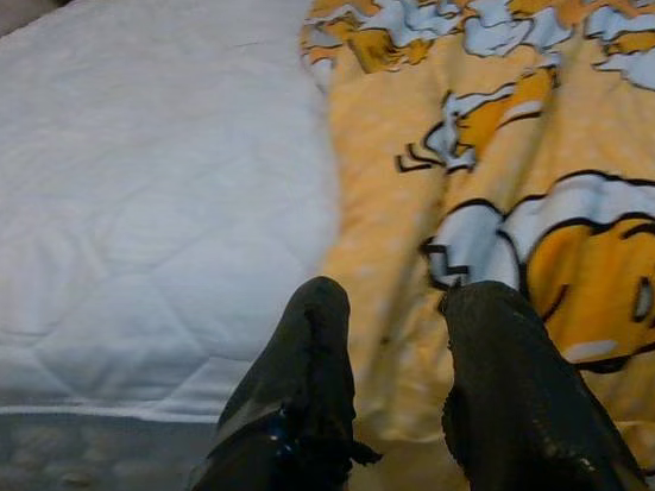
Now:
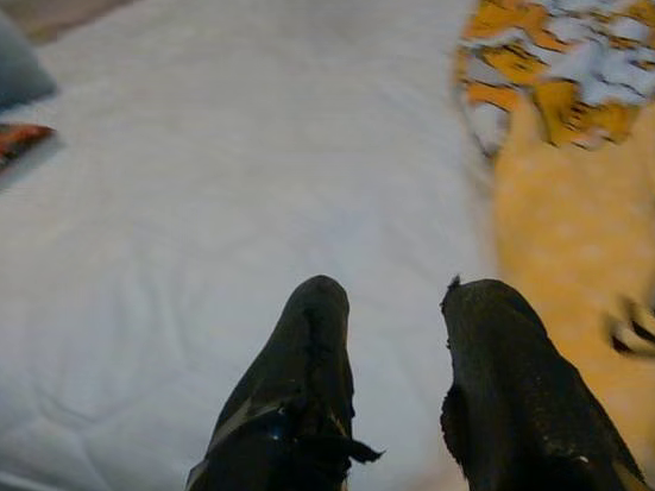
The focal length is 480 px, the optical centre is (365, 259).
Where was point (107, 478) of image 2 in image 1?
[62, 377]
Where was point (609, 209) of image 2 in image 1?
[403, 101]
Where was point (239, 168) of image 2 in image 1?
[129, 143]
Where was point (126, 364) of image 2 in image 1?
[59, 286]
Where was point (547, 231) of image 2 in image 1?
[363, 123]
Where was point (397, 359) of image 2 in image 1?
[269, 231]
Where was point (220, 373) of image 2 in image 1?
[137, 273]
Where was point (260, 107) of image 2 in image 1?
[141, 99]
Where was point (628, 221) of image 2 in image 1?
[415, 104]
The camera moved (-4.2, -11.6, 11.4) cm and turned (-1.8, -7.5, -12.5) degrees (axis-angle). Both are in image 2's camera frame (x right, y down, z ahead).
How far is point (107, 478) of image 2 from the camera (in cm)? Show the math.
Match in image 1: (62, 377)
Lens distortion: small
Without the rotation = (62, 377) rotated by (1.8, 7.5, 12.5) degrees = (130, 297)
Shift in y = 297 - 478 = -181 px
Pixels from centre = 297 - 259 = 38 px
Depth = (focal length × move down - pixels from centre × move ahead) / shift = (480 × (-11.6) - 38 × 11.4) / (-181) = (-5568 - 433.2) / (-181) = -6001.2 / (-181) = 33.2 cm
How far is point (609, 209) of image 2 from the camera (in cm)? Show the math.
Match in image 1: (403, 101)
Lens distortion: small
Without the rotation = (403, 101) rotated by (1.8, 7.5, 12.5) degrees = (504, 100)
Shift in y = 100 - 209 = -109 px
Pixels from centre = 100 - 259 = -159 px
Depth = (focal length × move down - pixels from centre × move ahead) / shift = (480 × (-11.6) - (-159) × 11.4) / (-109) = (-5568 - (-1812.6)) / (-109) = -3755.4 / (-109) = 34.5 cm
